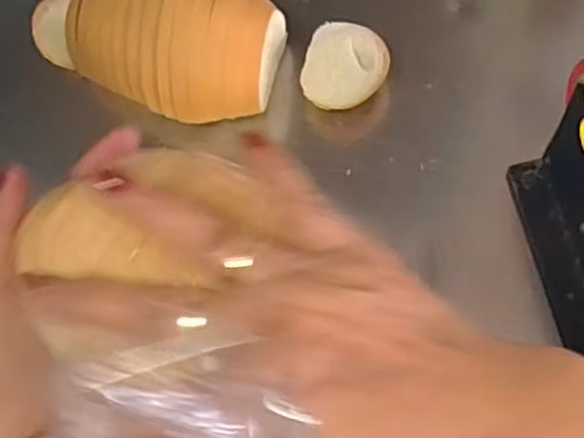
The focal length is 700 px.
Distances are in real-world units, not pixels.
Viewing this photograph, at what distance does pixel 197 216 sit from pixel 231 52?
0.936ft

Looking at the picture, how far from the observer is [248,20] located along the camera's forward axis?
20.15 inches

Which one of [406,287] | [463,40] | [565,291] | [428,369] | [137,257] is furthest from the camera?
[463,40]

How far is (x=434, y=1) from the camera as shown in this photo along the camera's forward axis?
23.43 inches

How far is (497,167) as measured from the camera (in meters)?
0.527

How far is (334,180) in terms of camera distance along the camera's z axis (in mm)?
543

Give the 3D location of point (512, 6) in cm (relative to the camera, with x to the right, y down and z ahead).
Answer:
(18.7, -18.1, 57.9)

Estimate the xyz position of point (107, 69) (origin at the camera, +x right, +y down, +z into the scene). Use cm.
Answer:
(-14.0, -11.3, 54.2)

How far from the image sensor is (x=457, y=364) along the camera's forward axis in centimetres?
20.7

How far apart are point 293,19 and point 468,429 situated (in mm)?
467

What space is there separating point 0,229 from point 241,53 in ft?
0.817

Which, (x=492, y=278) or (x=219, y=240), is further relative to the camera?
(x=492, y=278)

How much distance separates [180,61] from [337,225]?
30.8 centimetres

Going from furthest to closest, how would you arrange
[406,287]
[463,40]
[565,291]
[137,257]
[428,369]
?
[463,40]
[565,291]
[137,257]
[406,287]
[428,369]

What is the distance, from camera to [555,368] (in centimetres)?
20.5

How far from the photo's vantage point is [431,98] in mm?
559

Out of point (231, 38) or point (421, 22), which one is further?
point (421, 22)

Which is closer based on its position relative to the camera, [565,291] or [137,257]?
[137,257]

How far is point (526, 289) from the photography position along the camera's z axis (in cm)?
49.2

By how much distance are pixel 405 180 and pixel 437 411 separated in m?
0.354

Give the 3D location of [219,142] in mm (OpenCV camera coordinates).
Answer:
(-57, -61, 567)

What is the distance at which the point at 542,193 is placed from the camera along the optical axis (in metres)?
0.512
